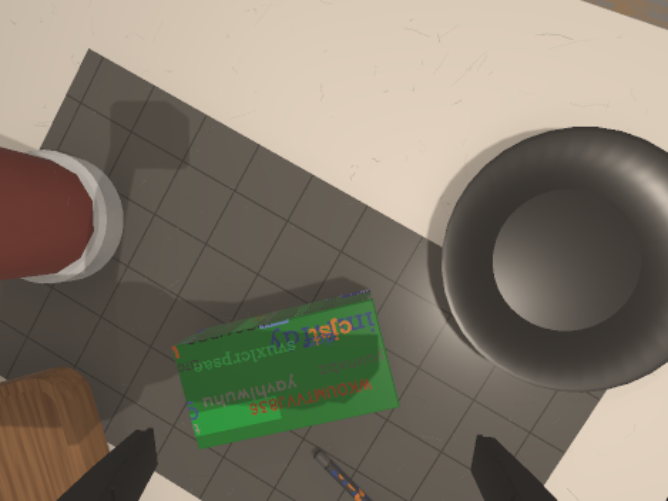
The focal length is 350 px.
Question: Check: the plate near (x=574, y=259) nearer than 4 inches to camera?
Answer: No

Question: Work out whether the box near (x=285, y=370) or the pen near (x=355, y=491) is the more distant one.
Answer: The pen

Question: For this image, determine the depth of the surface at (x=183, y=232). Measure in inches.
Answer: 9.7 inches

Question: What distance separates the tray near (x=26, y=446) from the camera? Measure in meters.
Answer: 0.253 meters

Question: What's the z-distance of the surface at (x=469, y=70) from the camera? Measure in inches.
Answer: 9.2 inches

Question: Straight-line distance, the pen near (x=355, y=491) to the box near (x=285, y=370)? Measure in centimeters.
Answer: 11.0 centimeters

